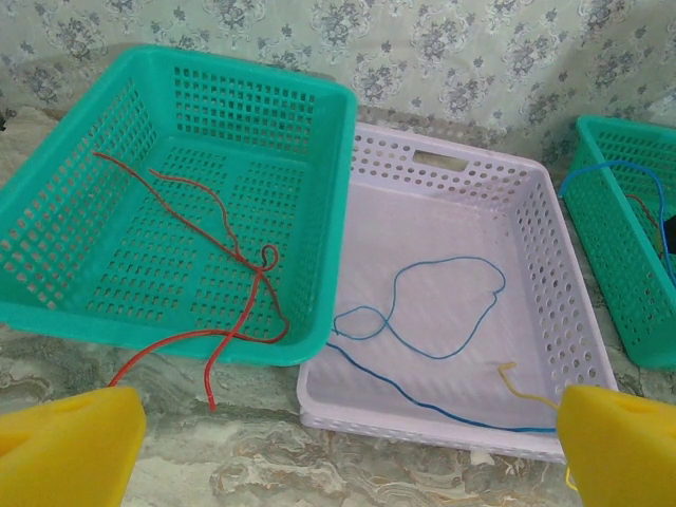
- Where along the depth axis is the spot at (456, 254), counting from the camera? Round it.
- ~49 cm
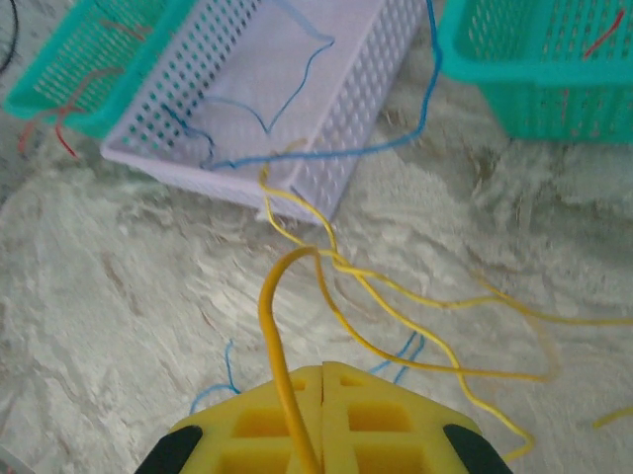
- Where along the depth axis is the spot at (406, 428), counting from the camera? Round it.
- ~7 cm
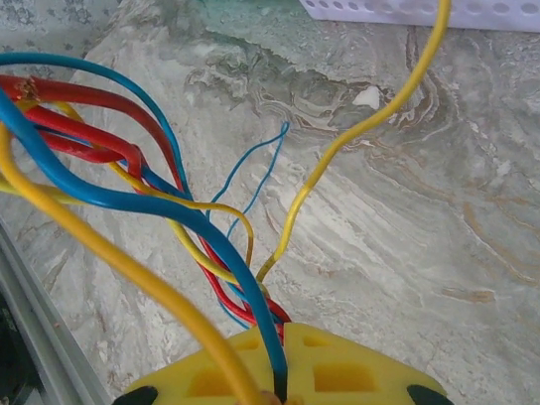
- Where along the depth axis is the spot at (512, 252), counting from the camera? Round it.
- ~19 cm
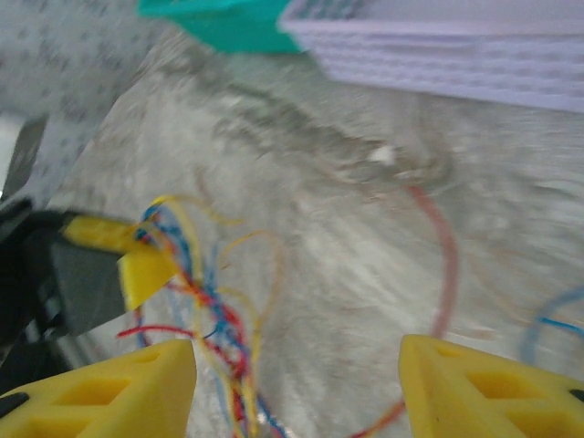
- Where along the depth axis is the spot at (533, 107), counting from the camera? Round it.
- ~24 cm
